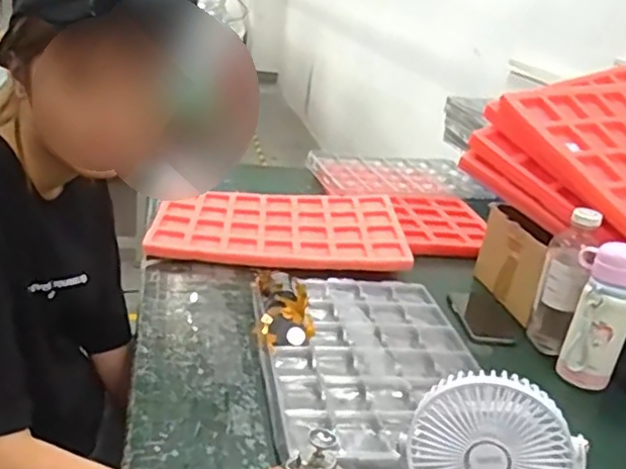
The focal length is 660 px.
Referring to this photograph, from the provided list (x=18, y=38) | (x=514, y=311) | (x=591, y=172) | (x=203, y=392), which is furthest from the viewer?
(x=514, y=311)

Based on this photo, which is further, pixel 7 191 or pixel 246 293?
pixel 246 293

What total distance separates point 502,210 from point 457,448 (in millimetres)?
696

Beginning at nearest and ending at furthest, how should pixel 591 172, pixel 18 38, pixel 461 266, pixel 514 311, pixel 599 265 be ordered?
1. pixel 18 38
2. pixel 599 265
3. pixel 591 172
4. pixel 514 311
5. pixel 461 266

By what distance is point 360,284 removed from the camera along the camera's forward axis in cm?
116.1

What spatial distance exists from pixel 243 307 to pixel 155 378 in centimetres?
23.6

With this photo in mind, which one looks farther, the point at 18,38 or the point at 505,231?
the point at 505,231

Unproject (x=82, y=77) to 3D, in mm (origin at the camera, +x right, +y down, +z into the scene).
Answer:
(-257, -175, 722)

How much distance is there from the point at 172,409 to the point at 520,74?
196.5 cm

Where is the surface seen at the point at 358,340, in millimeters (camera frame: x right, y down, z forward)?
(68, 159, 992)

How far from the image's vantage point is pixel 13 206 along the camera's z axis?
0.72 metres

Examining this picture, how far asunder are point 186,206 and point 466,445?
907 millimetres

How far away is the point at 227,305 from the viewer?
1.08 m

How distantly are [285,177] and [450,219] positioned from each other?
48.9cm

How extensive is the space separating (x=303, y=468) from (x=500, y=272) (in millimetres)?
732

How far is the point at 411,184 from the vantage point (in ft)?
5.71

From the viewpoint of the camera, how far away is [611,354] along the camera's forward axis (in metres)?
0.98

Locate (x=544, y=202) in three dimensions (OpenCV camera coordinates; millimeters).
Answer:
(369, -51, 1070)

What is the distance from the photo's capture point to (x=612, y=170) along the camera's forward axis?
3.580ft

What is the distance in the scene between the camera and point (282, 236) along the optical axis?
130.8 cm

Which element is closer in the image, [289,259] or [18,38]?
[18,38]

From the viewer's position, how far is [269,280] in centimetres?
107.0

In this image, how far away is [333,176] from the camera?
1.70 metres
